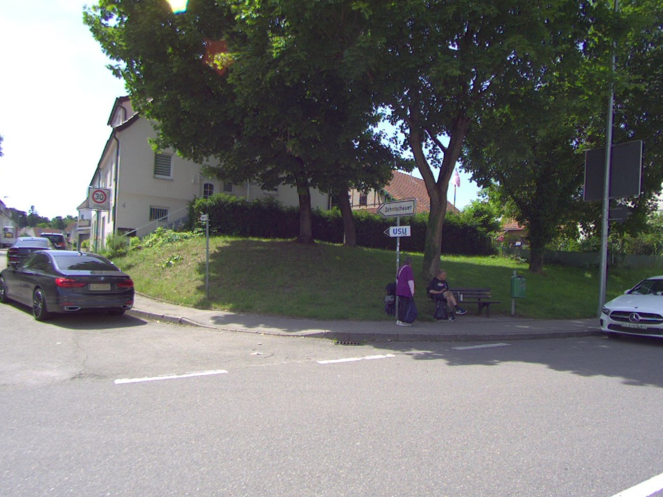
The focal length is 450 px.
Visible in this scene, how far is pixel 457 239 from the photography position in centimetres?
2703

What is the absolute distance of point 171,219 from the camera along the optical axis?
74.1 feet

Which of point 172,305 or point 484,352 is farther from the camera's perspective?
point 172,305

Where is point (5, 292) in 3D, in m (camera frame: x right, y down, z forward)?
(-8.51, 1.11, 11.30)

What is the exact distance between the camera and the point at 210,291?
1265cm

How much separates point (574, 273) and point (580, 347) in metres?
13.8

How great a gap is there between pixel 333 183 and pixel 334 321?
921 centimetres

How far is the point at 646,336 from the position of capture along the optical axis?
10142 millimetres

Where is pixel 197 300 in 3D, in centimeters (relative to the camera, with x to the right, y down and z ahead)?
(-368, 136, 1211)

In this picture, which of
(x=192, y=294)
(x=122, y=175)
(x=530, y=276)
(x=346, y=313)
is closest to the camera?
(x=346, y=313)

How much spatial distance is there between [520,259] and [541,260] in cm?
102

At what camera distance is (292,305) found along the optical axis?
11.4m

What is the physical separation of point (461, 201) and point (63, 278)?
79.9 ft

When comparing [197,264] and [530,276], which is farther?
[530,276]

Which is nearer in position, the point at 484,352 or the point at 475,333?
the point at 484,352

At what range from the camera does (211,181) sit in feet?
78.3

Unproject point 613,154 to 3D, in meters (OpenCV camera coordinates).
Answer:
(8.16, -2.61, 13.42)

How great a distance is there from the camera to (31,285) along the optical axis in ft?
32.2

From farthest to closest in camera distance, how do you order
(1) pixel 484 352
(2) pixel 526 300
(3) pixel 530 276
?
(3) pixel 530 276 → (2) pixel 526 300 → (1) pixel 484 352

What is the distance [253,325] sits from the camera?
9.89 meters

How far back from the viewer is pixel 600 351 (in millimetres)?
8261

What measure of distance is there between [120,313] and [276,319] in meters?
3.97

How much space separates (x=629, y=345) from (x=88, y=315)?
11.6m
